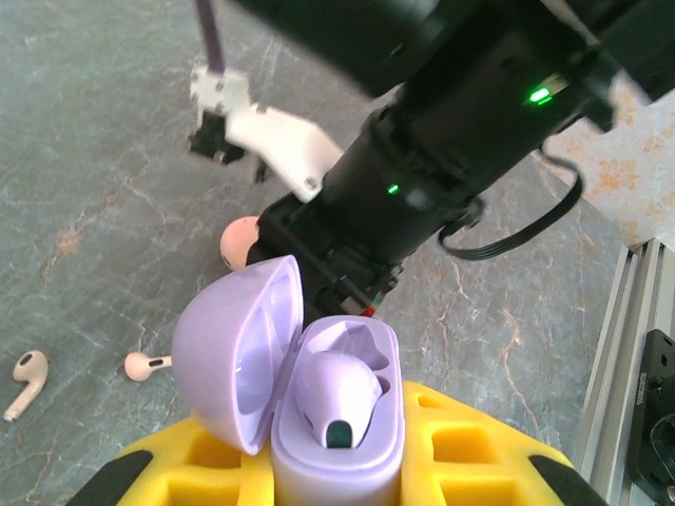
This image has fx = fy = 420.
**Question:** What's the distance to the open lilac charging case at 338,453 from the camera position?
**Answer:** 6 centimetres

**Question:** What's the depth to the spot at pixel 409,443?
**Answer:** 6 centimetres

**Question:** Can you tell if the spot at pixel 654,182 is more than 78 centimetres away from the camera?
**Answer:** no

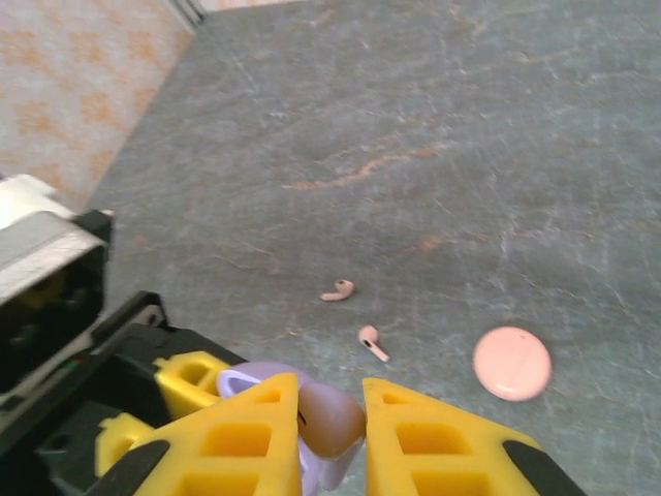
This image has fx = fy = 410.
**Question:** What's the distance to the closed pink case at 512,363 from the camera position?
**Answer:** 27 centimetres

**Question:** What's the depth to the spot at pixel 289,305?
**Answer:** 39 centimetres

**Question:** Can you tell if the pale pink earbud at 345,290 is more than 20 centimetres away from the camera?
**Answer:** yes

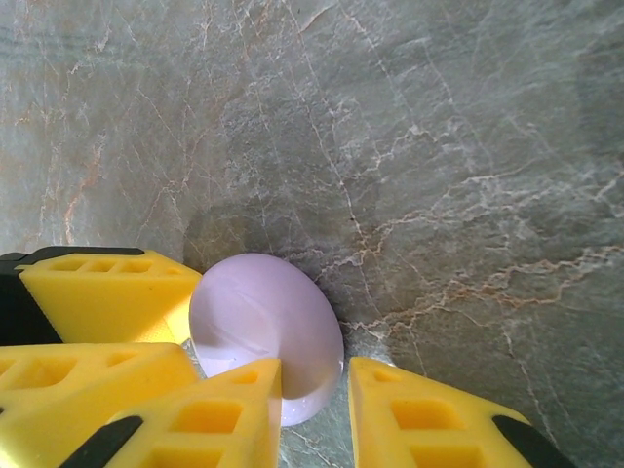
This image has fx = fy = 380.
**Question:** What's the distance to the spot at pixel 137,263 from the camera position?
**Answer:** 14 centimetres

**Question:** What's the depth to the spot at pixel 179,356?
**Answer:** 9 centimetres

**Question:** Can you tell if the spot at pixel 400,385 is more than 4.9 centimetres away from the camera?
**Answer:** yes

